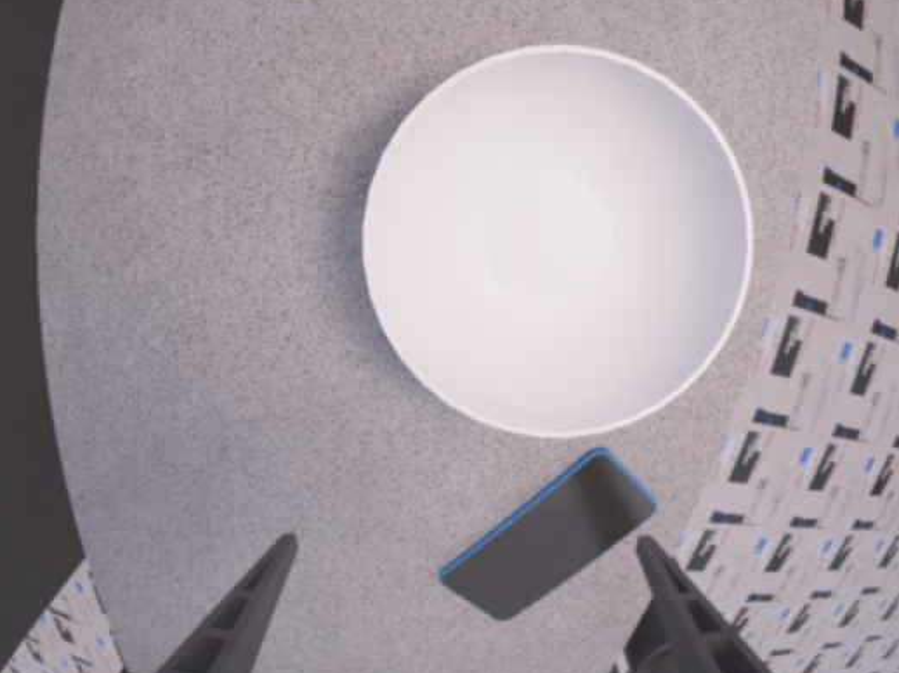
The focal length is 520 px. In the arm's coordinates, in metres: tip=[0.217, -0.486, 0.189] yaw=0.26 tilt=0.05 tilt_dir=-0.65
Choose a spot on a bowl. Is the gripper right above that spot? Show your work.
Bowl: at (557, 241)
Going straight down, the gripper lands at: (460, 382)
Offset right in the image ≈ 0.056 m
Offset up in the image ≈ 0.067 m
Image right, in the arm's axes = (cos(yaw), sin(yaw)) = (cos(0.26), sin(0.26)) = (0.966, 0.257)
Image up, in the arm's axes = (-sin(yaw), cos(yaw)) = (-0.257, 0.966)
Move = offset right * image right + offset up * image up = 0.056 * (0.966, 0.257) + 0.067 * (-0.257, 0.966) = (0.037, 0.079) m
New position = tip + move = (0.217, -0.486) + (0.037, 0.079) = (0.254, -0.407) m
Length of the move = sqrt(0.037^2 + 0.079^2) = 0.087 m
Lined up (within 0.02 m)? 0.087 >= 0.02, so no
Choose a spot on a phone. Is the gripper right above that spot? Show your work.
Phone: at (551, 536)
Going straight down, the gripper lands at: (460, 382)
Offset right in the image ≈ 0.064 m
Offset up in the image ≈ -0.133 m
Image right, in the arm's axes = (cos(yaw), sin(yaw)) = (cos(0.26), sin(0.26)) = (0.966, 0.257)
Image up, in the arm's axes = (-sin(yaw), cos(yaw)) = (-0.257, 0.966)
Move = offset right * image right + offset up * image up = 0.064 * (0.966, 0.257) + (-0.133) * (-0.257, 0.966) = (0.096, -0.112) m
New position = tip + move = (0.217, -0.486) + (0.096, -0.112) = (0.313, -0.598) m
Length of the move = sqrt(0.096^2 + (-0.112)^2) = 0.148 m
Lined up (within 0.02 m)? 0.148 >= 0.02, so no
